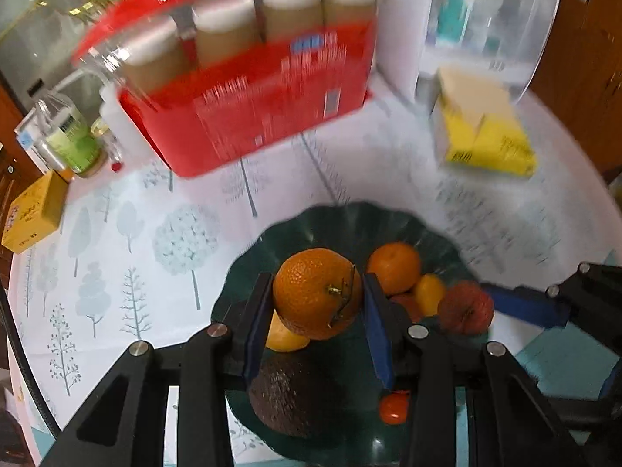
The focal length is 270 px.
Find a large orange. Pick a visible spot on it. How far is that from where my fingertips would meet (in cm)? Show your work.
Where the fingertips would meet: pixel (312, 283), depth ≈ 13.1 cm
Large orange: pixel (310, 288), depth ≈ 9.8 cm
Ahead = object depth - fingertip depth = 9.8 - 13.1 = -3.3 cm
Right of the fingertips ≈ -0.1 cm
Down from the fingertips ≈ -0.6 cm
Distance = sqrt(ahead^2 + right^2 + down^2) = sqrt((-3.3)^2 + (-0.1)^2 + (-0.6)^2) = 3.4 cm
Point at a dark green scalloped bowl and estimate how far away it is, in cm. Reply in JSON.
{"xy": [350, 223], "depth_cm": 25.3}
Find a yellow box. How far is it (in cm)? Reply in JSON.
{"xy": [484, 131], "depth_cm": 24.9}
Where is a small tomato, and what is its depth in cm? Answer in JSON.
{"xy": [393, 408], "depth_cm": 16.1}
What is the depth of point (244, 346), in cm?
6.9
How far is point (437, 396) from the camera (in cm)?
4.8
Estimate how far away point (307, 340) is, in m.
0.19
